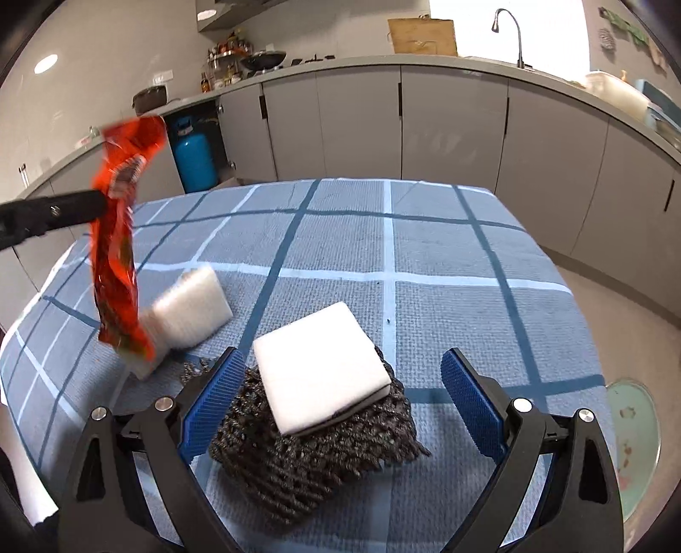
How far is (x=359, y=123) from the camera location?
1040mm

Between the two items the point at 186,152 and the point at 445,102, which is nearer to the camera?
the point at 445,102

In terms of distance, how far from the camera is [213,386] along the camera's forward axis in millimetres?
81

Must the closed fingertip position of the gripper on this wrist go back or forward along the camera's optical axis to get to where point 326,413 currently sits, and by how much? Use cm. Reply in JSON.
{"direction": "back", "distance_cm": 2.7}

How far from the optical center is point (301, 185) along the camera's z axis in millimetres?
375

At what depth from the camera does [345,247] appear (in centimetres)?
25.8

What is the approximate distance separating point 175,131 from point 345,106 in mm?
1224

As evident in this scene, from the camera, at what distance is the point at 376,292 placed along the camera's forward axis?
0.696 feet

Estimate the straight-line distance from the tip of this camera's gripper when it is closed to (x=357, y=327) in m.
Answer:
0.01

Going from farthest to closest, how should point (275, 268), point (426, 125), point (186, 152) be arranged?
point (186, 152), point (426, 125), point (275, 268)

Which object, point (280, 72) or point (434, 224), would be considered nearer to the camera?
point (434, 224)

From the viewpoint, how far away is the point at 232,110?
1.35 metres

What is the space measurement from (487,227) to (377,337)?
199 millimetres

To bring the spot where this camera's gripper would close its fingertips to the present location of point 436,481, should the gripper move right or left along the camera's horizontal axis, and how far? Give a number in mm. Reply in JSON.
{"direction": "right", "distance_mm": 50}

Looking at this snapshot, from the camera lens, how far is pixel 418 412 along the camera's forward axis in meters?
0.14

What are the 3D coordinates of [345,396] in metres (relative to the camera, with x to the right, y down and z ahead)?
(0.002, 0.051, 0.107)

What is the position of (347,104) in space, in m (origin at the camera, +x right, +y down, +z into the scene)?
(0.028, -0.794, 1.001)

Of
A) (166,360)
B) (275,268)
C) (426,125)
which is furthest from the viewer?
(426,125)

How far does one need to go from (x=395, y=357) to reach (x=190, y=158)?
6.173ft

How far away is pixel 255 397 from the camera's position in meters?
0.12

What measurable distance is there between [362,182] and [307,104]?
1046 mm

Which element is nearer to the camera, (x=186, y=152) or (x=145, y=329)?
(x=145, y=329)

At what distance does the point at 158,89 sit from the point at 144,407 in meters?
1.85

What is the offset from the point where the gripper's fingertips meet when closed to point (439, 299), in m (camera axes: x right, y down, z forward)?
(0.078, -0.021, 0.071)

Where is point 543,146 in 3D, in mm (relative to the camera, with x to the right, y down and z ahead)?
(746, -489, 658)

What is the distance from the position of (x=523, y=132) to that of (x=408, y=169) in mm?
541

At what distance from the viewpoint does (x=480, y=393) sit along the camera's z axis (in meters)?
0.08
